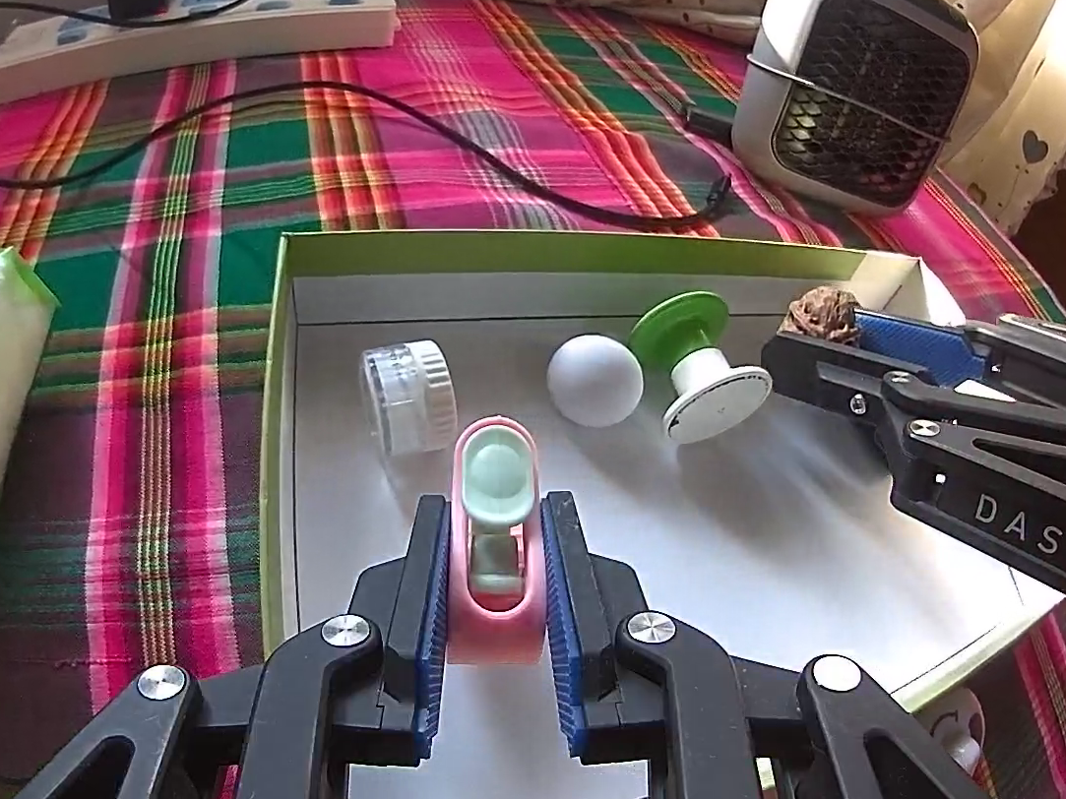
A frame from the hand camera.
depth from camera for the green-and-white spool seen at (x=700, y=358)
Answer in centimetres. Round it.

16 cm

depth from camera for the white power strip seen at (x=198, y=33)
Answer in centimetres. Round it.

27 cm

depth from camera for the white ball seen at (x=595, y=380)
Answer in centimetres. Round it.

16 cm

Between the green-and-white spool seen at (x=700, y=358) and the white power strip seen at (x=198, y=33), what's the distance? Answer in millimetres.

302 mm

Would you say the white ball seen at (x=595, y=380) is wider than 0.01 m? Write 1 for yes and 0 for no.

1

